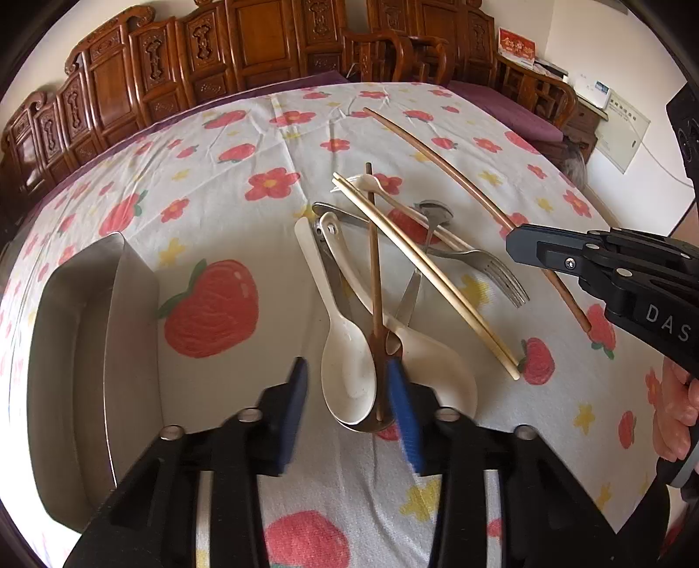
Give the range difference of the surface at (412, 166) relative to the white spoon located at (345, 363). Measure in centimetres.

The camera's distance to the surface at (412, 166) is greater than its distance to the white spoon located at (345, 363) by 11.7cm.

Which sits closer to the camera, the surface at (378, 137) or the pale chopsticks located at (428, 271), in this frame?

When the surface at (378, 137) and the pale chopsticks located at (428, 271) are compared by distance to the camera, the closer is the pale chopsticks located at (428, 271).

Which is closest to the camera between the surface at (302, 468) and the surface at (301, 248)?

Comparing the surface at (302, 468) with the surface at (301, 248), the nearer to the camera is the surface at (302, 468).

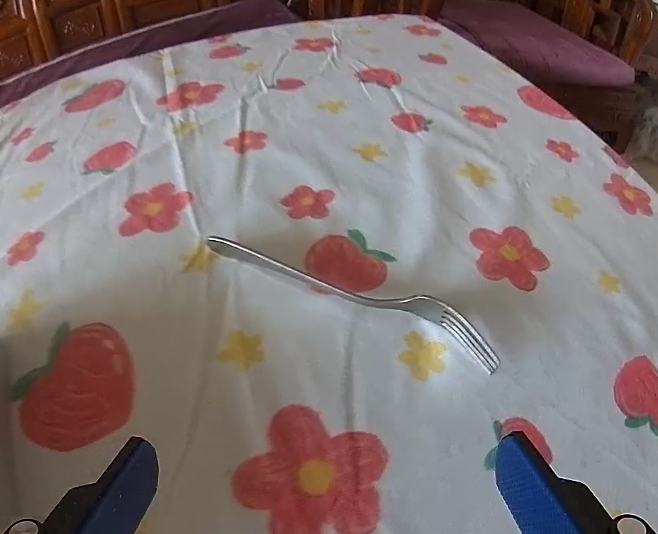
Give the range difference of the surface at (417, 173) relative to the surface at (103, 457). Measure in centimetres.

The camera's distance to the surface at (417, 173) is greater than its distance to the surface at (103, 457) by 14.0cm.

Which sits closer to the camera, the surface at (496, 530) or the surface at (556, 239), in this frame?

When the surface at (496, 530) and the surface at (556, 239) are compared by distance to the camera, the closer is the surface at (496, 530).

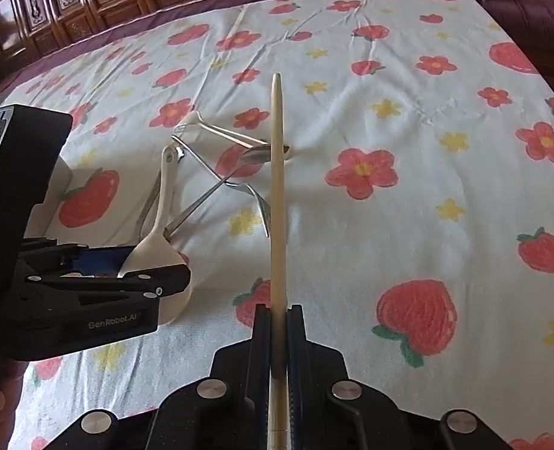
Give the range difference of the surface at (360, 199) relative to the surface at (435, 317). Measure in centimetres.

The camera's distance to the surface at (360, 199) is greater than its distance to the surface at (435, 317) by 6.7cm.

Which sits closer to the camera, the surface at (364, 425) or the surface at (43, 192), in this frame?

When the surface at (364, 425) and the surface at (43, 192) are compared by distance to the camera, the closer is the surface at (364, 425).

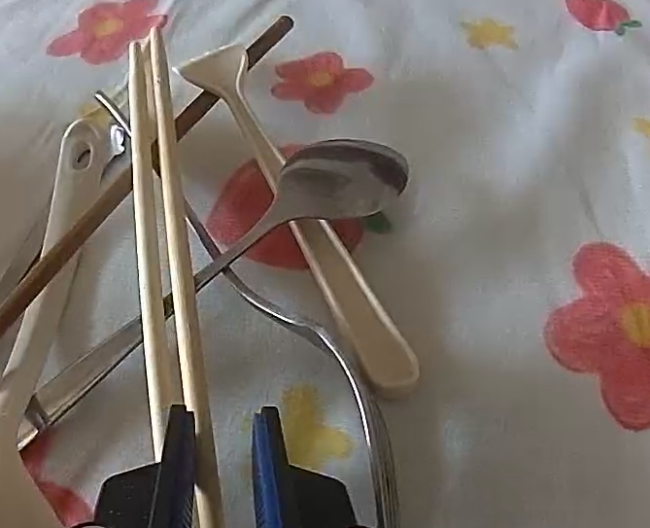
Which sits closer to the camera, the surface at (631, 37) or the metal spoon located at (343, 178), in this frame?

When the surface at (631, 37) and the metal spoon located at (343, 178) are compared by distance to the camera, the closer is the metal spoon located at (343, 178).

